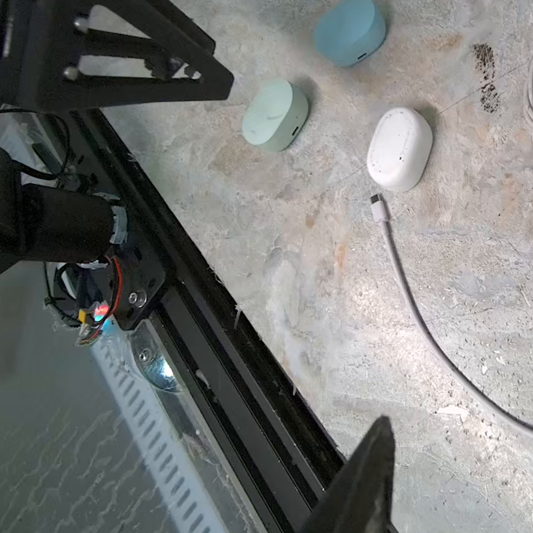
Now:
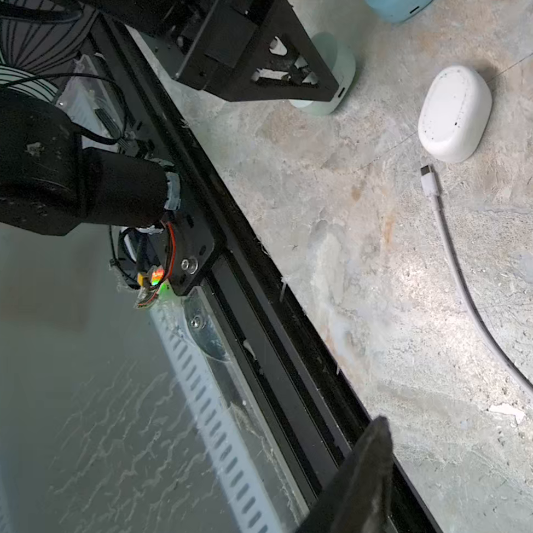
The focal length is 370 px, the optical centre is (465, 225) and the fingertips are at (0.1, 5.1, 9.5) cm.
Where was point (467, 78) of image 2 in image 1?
[409, 118]
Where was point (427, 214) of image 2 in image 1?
[377, 238]
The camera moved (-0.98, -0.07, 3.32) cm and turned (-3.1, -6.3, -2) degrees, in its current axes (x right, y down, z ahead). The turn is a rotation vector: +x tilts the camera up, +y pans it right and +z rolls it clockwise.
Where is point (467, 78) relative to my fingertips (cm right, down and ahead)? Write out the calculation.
Match in image 1: (409, 118)
Lens distortion: small, but non-square pixels can throw off triangulation
Estimated depth ~ 23.5 cm
Right of the camera ~ 0.1 cm
Down from the camera ~ -8.7 cm
Offset = (right, down, depth) - fingertips = (0.1, -8.7, 23.5) - (0.1, 5.1, 9.5) = (0.0, -13.8, 14.0) cm
Is that point where the fingertips would close? no
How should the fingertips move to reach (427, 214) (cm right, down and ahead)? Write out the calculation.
Match in image 1: (377, 238)
Lens distortion: small
Without the rotation = (377, 238) rotated by (3.1, 6.3, 2) degrees = (419, 216)
Disparity in x = 419 - 427 = -8 px, too small to triangulate
Estimated depth ~ 26.6 cm
Right of the camera = (x - centre x) * depth / focal length = (427 - 465) * 26.6 / 370 = -2.7 cm
Down from the camera = (y - centre y) * depth / focal length = (214 - 225) * 26.6 / 370 = -0.8 cm
Offset = (right, down, depth) - fingertips = (-2.7, -0.8, 26.6) - (0.1, 5.1, 9.5) = (-2.8, -5.9, 17.1) cm
Is that point where the fingertips would close? no
